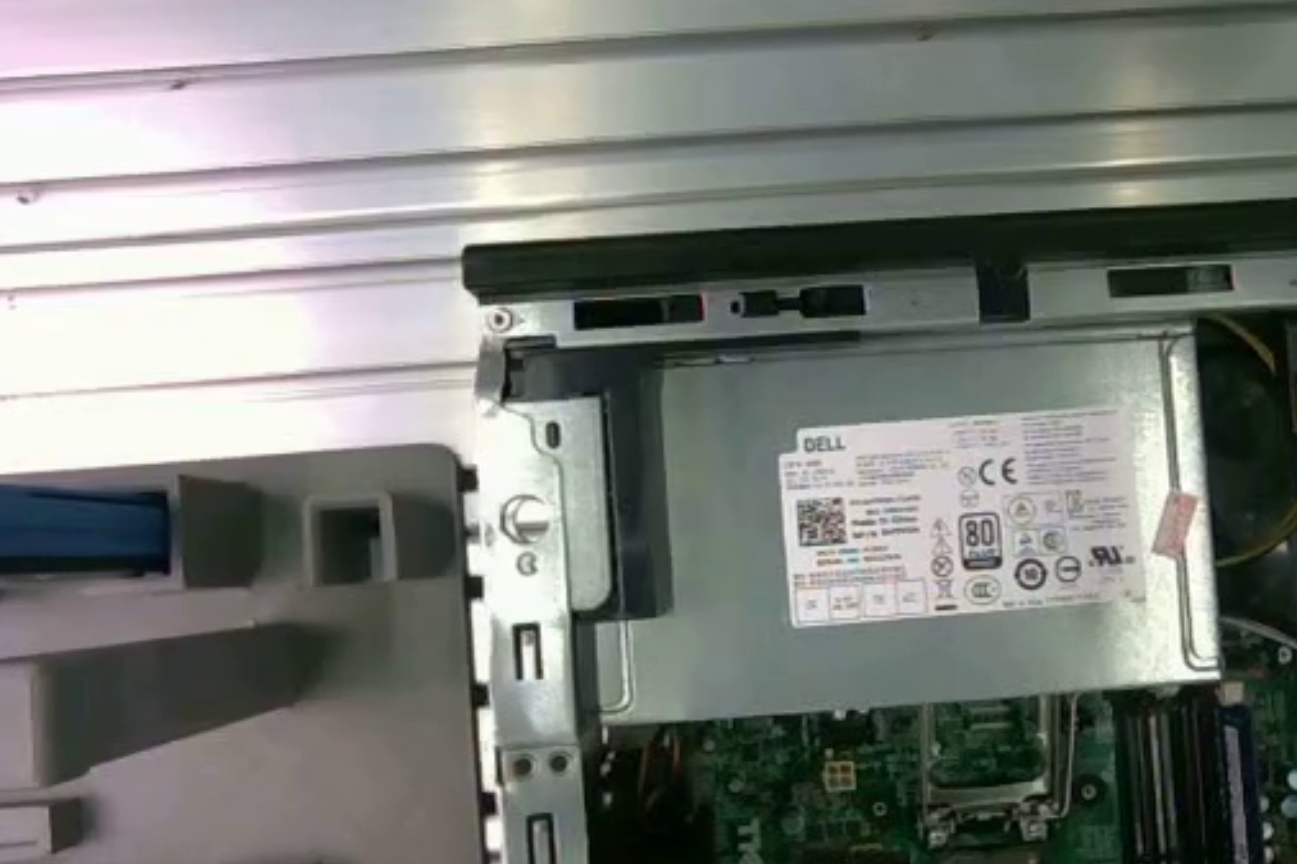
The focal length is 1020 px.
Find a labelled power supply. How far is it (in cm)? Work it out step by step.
Pixel: (890, 521)
Endpoints: (543, 516), (1203, 466)
Span in pixels = √((1203 − 543)² + (516 − 466)²) = 662 px
Physical span ≈ 14.3 cm
Depth = focal length × physical span ÷ span in pixels = 1020 × 14.3 ÷ 662 = 22.0 cm
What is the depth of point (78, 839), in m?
0.356
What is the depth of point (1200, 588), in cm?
22.3
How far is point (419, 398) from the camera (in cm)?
37.4
